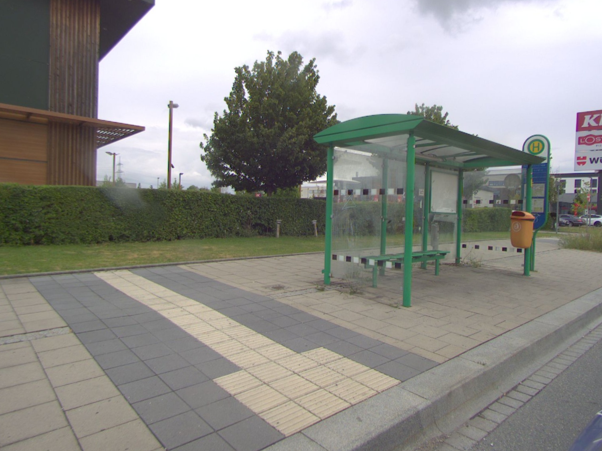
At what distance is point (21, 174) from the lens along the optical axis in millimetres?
13777

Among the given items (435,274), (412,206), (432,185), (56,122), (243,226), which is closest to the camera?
(412,206)

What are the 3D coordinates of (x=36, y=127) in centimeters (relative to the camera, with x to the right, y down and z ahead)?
(-953, -340, 1398)

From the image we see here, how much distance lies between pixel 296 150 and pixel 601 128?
81.5 m

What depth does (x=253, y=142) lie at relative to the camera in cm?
1243

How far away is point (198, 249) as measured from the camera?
9420 millimetres

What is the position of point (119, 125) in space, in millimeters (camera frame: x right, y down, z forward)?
(-6941, -3692, 14902)

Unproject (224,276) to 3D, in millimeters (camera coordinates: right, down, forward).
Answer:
(-1300, 826, 6682)

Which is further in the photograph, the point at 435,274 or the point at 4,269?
the point at 435,274

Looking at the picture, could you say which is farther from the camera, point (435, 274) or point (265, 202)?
point (265, 202)

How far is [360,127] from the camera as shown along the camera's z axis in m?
5.82

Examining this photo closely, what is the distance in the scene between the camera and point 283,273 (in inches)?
284

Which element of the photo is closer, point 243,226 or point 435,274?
point 435,274

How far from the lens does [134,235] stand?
10.6 meters

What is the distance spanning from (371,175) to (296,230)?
732cm

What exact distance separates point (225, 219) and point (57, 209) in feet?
15.3

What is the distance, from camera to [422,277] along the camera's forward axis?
24.2 feet

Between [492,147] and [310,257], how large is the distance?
14.2 feet

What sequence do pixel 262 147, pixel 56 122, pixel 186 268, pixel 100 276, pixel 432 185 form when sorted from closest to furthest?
1. pixel 100 276
2. pixel 186 268
3. pixel 432 185
4. pixel 262 147
5. pixel 56 122

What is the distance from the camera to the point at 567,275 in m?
8.41

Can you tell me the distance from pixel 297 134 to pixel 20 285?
9427mm

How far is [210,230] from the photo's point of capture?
1219cm

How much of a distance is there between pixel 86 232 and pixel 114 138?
33.1 feet
